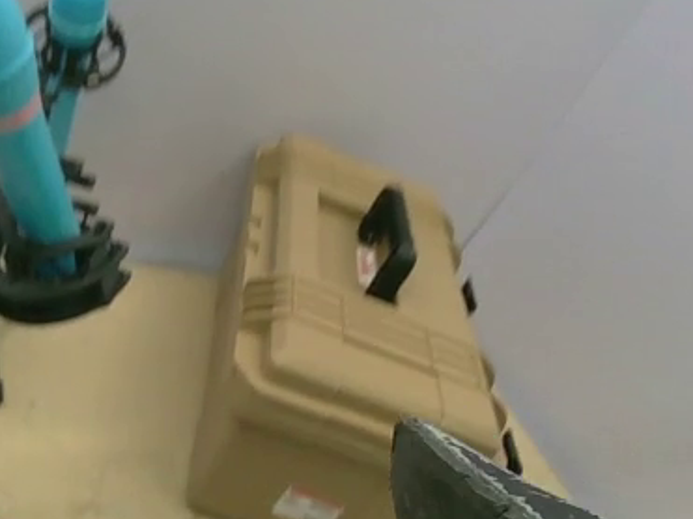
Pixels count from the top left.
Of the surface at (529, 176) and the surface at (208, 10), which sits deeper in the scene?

The surface at (529, 176)

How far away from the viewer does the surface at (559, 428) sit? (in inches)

~43.5 in

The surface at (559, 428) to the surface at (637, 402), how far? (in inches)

~4.5 in

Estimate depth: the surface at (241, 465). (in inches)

~26.9 in

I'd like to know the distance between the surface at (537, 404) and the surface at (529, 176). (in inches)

~12.6 in

